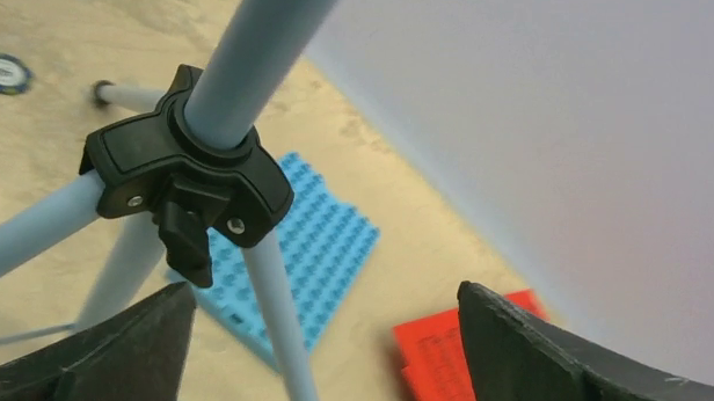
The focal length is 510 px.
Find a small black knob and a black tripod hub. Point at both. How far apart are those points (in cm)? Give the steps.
Small black knob: pixel (183, 234), depth ≈ 13.4 cm
Black tripod hub: pixel (204, 188), depth ≈ 13.8 cm
Gap in the image plane ≈ 1.3 cm
Depth gap = 13.8 − 13.4 = 0.4 cm
Distance = √(gap in the image plane² + depth gap²) = √(1.3² + 0.4²) = 1.4 cm
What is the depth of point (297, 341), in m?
0.197
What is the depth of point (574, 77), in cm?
53.6
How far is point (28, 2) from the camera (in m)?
0.440
